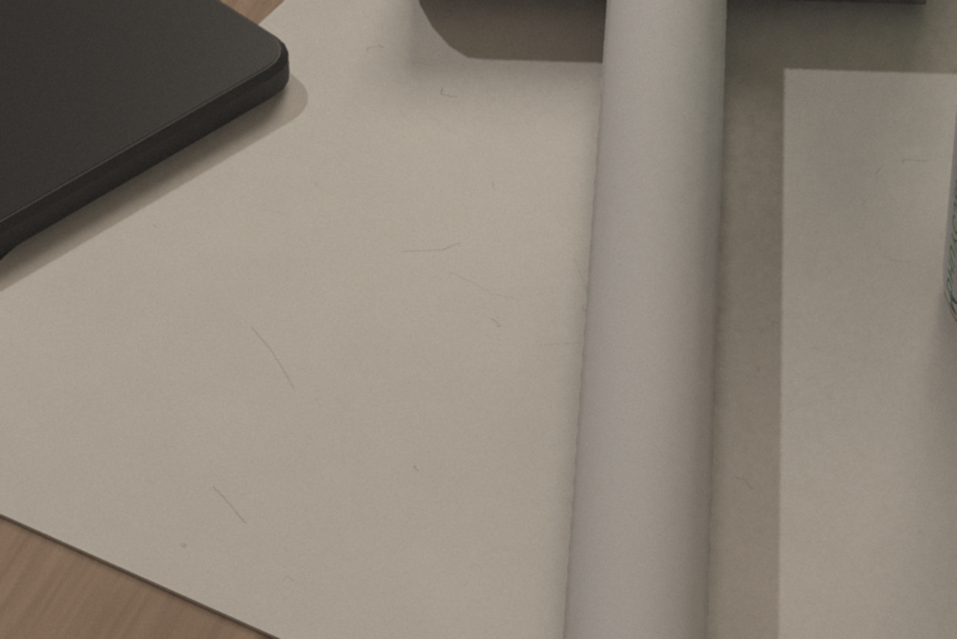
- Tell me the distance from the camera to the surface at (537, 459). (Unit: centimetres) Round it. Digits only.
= 72
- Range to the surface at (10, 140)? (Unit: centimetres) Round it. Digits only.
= 78
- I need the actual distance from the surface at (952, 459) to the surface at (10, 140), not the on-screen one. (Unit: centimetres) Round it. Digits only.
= 20
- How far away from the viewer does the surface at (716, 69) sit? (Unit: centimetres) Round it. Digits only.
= 78
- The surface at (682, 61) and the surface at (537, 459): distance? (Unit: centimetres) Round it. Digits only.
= 10
